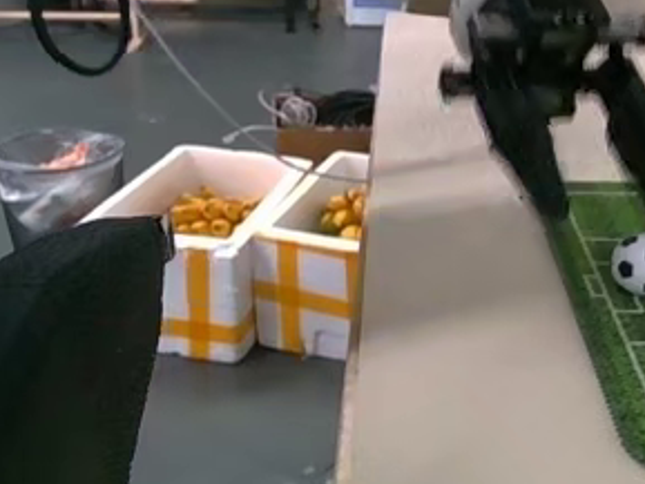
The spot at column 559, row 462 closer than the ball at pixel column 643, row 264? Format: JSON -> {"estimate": true}
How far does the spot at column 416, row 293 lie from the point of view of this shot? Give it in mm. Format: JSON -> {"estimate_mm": 317}
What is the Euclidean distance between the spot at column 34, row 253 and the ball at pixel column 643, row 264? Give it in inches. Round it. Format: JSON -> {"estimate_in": 10}
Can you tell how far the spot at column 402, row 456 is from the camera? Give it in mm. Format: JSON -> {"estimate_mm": 242}
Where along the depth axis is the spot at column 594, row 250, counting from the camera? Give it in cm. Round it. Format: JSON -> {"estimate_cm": 34}
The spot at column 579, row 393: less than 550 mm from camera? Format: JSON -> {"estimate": true}
